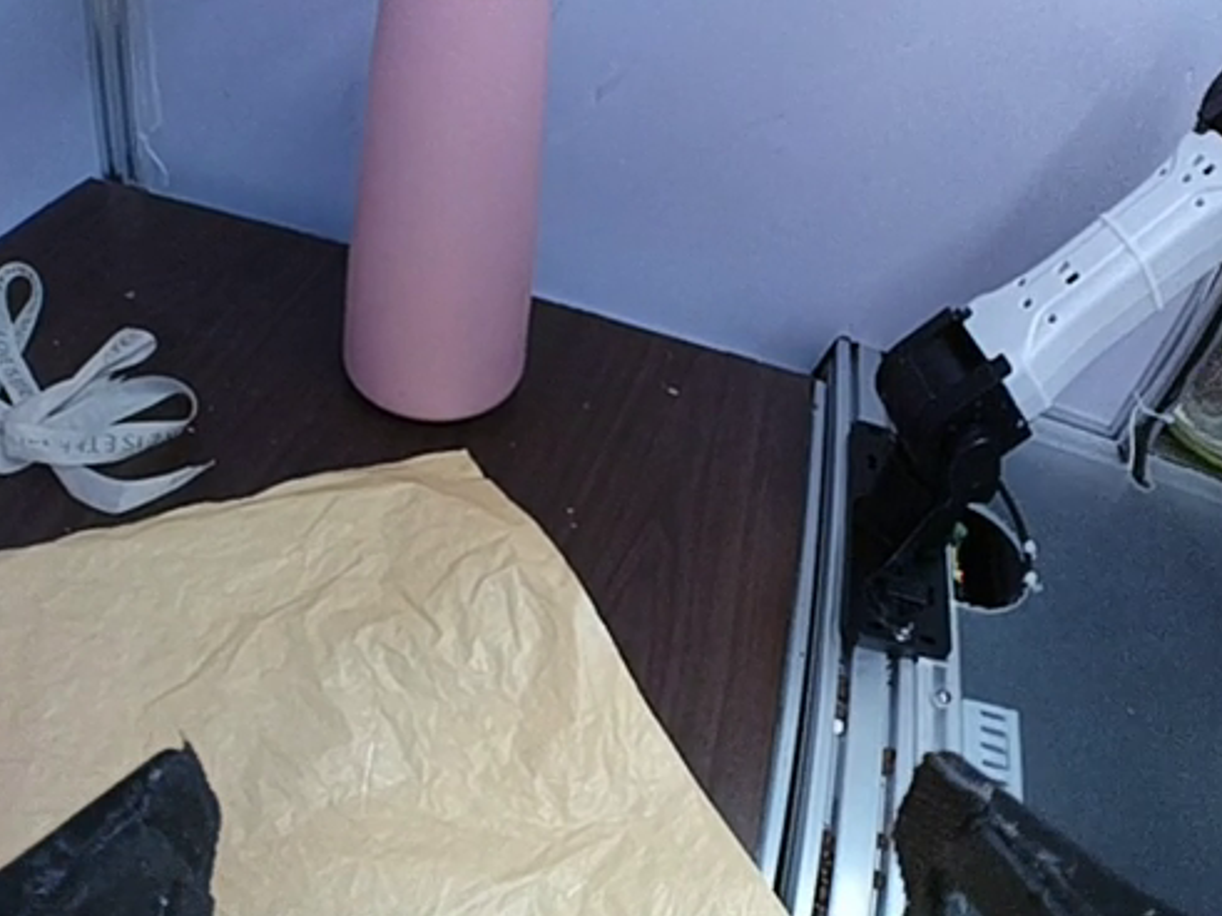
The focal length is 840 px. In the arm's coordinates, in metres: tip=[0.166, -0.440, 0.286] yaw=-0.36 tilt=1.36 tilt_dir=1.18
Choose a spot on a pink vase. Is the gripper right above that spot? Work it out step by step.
Pink vase: at (446, 197)
Spot straight below the gripper: below the image
Offset right in the image ≈ -0.046 m
Offset up in the image ≈ 0.367 m
Image right, in the arm's axes = (cos(yaw), sin(yaw)) = (cos(-0.36), sin(-0.36)) = (0.936, -0.352)
Image up, in the arm's axes = (-sin(yaw), cos(yaw)) = (0.352, 0.936)
Move = offset right × image right + offset up × image up = -0.046 × (0.936, -0.352) + 0.367 × (0.352, 0.936) = (0.086, 0.360) m
Target = tip + move = (0.166, -0.440) + (0.086, 0.360) = (0.252, -0.080) m
Distance to move = √(0.086² + 0.360²) = 0.370 m
Lined up (within 0.02 m)? 0.370 ≥ 0.02, so no
